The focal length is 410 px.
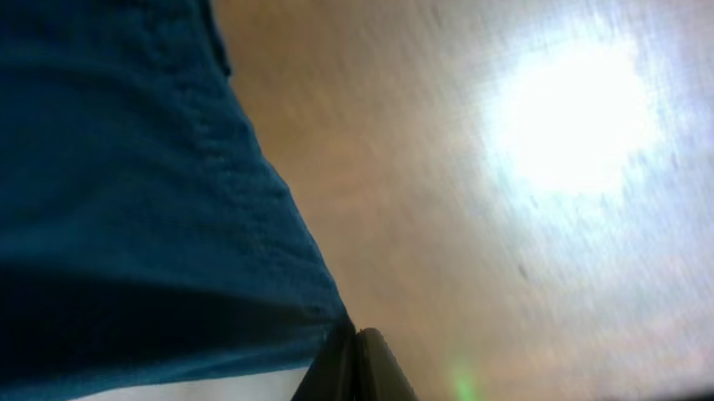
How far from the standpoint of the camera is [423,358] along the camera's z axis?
0.632 feet

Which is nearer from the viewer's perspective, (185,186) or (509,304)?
(185,186)

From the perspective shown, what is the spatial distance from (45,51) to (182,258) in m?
0.071

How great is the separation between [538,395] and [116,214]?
0.742 feet

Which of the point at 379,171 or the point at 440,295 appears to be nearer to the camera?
the point at 379,171

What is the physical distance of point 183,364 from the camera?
0.533ft

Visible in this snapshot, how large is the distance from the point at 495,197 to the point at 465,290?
0.154ft

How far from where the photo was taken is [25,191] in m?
0.119

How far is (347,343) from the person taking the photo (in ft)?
0.269

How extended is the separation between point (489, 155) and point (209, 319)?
11.6 cm

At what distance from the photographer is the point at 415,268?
15.7 cm

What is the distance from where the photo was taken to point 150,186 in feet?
0.403

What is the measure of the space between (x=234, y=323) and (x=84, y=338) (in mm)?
58

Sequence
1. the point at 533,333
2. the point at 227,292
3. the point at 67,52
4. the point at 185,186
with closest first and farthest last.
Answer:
the point at 67,52 → the point at 185,186 → the point at 227,292 → the point at 533,333

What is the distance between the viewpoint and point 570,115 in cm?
12.4

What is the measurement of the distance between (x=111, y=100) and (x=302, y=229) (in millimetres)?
68

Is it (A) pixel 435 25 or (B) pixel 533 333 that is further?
(B) pixel 533 333

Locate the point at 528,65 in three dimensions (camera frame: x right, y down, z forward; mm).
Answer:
(49, -38, 114)

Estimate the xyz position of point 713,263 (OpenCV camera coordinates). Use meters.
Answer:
(0.151, 0.027, 0.170)

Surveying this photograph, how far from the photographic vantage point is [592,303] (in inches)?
7.05

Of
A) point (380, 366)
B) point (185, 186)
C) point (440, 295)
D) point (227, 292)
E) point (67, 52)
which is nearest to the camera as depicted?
point (380, 366)

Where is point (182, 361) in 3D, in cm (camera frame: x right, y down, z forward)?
(-7.0, 6.5, 16.1)

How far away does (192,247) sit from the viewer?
0.136 metres
